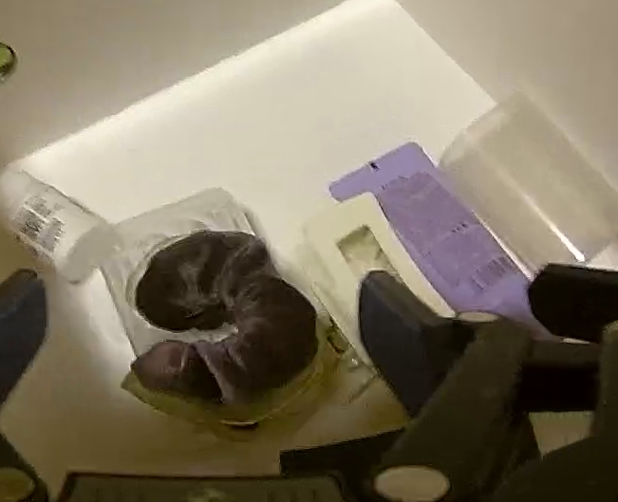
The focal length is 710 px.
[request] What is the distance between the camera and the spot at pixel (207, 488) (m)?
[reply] around 0.065 m
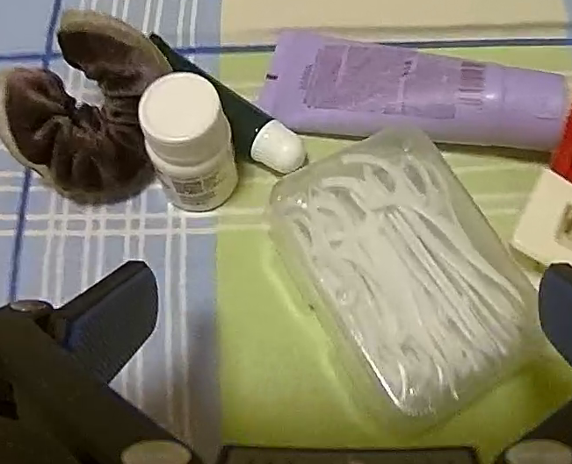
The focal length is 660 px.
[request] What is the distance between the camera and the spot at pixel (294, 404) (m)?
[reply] around 0.201 m
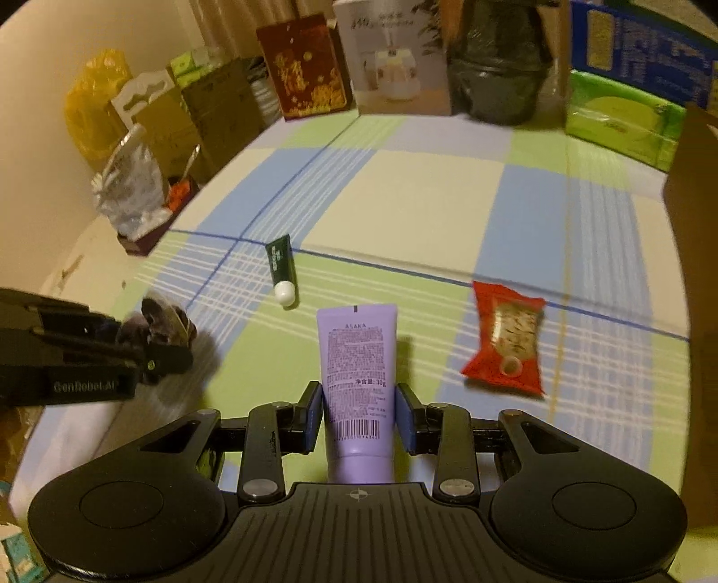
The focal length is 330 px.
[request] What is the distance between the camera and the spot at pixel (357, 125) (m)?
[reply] around 0.403 m
